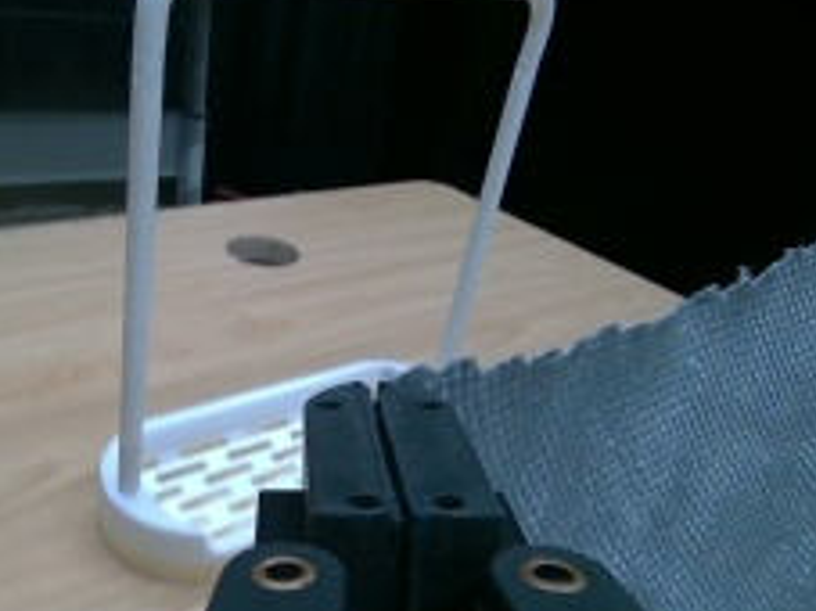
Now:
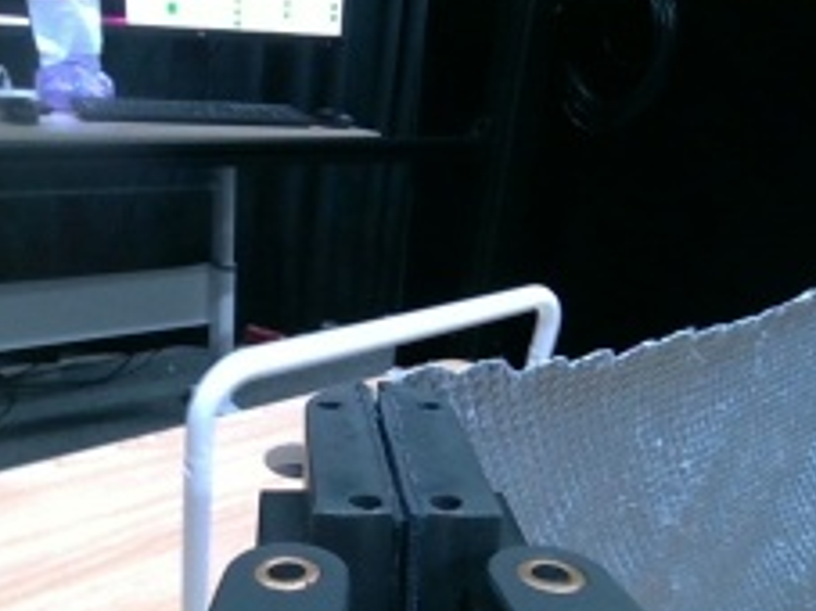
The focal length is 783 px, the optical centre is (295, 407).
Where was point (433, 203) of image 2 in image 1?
[417, 55]
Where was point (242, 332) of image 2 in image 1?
[211, 189]
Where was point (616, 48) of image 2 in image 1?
out of view
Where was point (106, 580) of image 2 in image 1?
[52, 333]
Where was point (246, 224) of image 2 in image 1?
[220, 76]
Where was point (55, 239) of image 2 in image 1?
[15, 73]
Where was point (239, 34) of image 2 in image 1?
out of view
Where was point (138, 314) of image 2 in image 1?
[102, 159]
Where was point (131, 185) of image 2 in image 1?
[98, 20]
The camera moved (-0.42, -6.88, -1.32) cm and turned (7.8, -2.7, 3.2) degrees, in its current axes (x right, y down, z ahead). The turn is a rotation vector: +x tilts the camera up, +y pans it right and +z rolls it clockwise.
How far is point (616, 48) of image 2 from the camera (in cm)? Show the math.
Match in image 1: out of view, so can't triangulate
Depth ≈ 135.2 cm
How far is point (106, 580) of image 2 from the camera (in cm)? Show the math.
Match in image 1: (52, 333)
Lens distortion: small
Corrected for the turn = (52, 333) rotated by (-7.8, 2.7, -3.2) degrees = (92, 453)
Parallax in y = 453 − 580 = -127 px
Pixels from centre = 453 − 407 = 46 px
Depth = (focal length × move down − pixels from centre × move ahead) ÷ parallax = (783 × (-6.88) − 46 × (-1.32)) ÷ (-127) = (-5387.04 − (-60.72)) ÷ (-127) = -5326.32 ÷ (-127) = 41.9 cm
